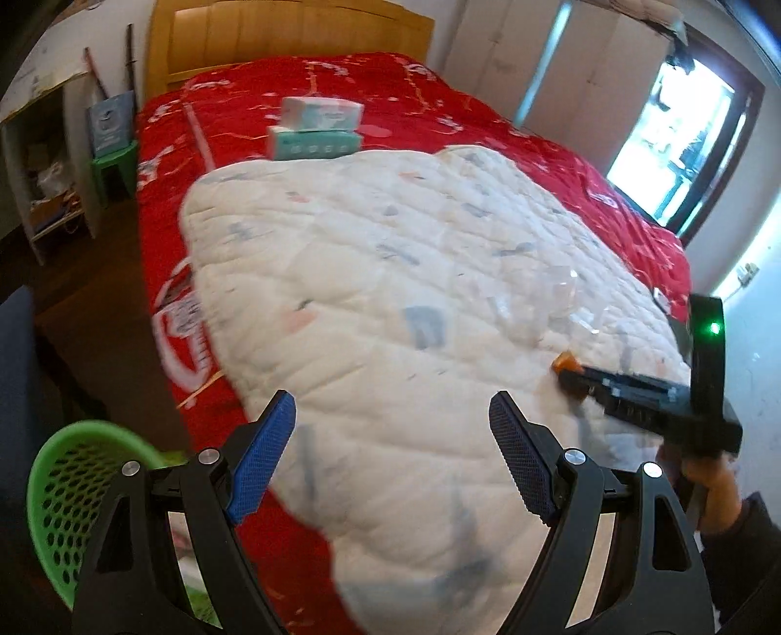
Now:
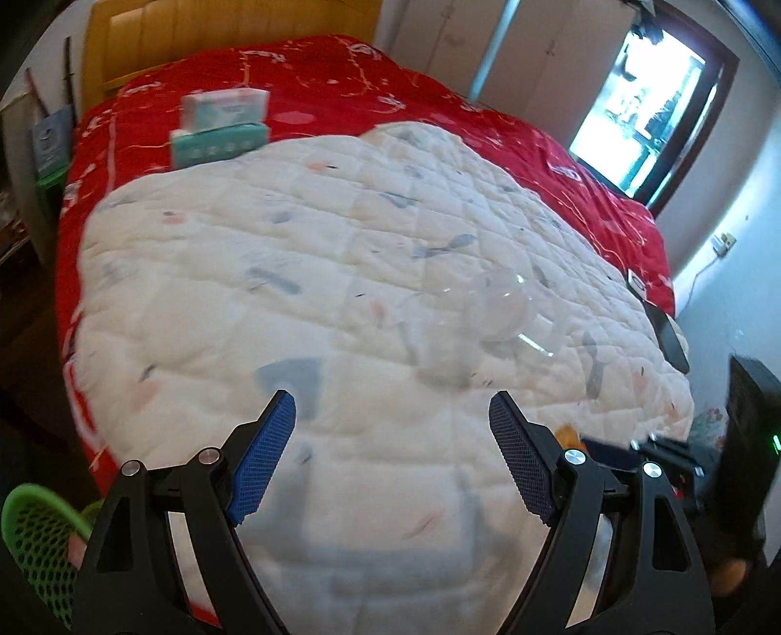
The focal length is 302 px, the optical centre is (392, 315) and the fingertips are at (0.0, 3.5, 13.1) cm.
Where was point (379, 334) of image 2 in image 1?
[476, 302]
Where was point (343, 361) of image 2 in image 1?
[456, 315]
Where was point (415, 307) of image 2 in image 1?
[497, 289]
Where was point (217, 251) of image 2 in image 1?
[345, 227]
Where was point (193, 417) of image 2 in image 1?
[350, 338]
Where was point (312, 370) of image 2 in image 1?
[437, 316]
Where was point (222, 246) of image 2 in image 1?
[348, 225]
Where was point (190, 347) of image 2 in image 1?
[345, 288]
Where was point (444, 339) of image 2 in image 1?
[519, 312]
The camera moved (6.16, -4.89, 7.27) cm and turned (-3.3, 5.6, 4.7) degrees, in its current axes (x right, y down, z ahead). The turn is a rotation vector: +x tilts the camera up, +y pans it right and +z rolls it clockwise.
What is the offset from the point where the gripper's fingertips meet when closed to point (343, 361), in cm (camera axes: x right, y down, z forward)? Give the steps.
Match in image 1: (456, 315)
Lens distortion: small
With the camera's turn undone = (456, 315) rotated by (3.3, -5.6, -4.7) degrees = (425, 294)
Parallax in x = 425 − 343 = 82 px
Pixels from centre = 425 − 392 = 33 px
Depth = (focal length × move right − pixels from centre × move ahead) ÷ parallax = (302 × 6.16 − 33 × 7.27) ÷ 82 = (1860.32 − 239.91) ÷ 82 = 1620.41 ÷ 82 = 19.8 cm
Right of the camera = (x − centre x) × depth ÷ focal length = (343 − 392) × 19.8 ÷ 302 = -3.2 cm
Down from the camera = (y − centre y) × depth ÷ focal length = (361 − 315) × 19.8 ÷ 302 = 3.0 cm
From the fingertips = (right, down, depth) − fingertips = (-3.2, 3.0, 19.8) − (0.0, 3.5, 13.1) = (-3.2, -0.5, 6.7) cm
Between the fingers? no
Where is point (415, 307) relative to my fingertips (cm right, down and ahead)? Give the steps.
Match in image 1: (497, 289)
Lens distortion: too large to triangulate
Depth by eye ≈ 25.5 cm
Right of the camera = (x − centre x) × depth ÷ focal length = (415 − 392) × 25.5 ÷ 302 = 1.9 cm
Down from the camera = (y − centre y) × depth ÷ focal length = (307 − 315) × 25.5 ÷ 302 = -0.7 cm
From the fingertips = (right, down, depth) − fingertips = (1.9, -0.7, 25.5) − (0.0, 3.5, 13.1) = (1.9, -4.2, 12.4) cm
Between the fingers? no
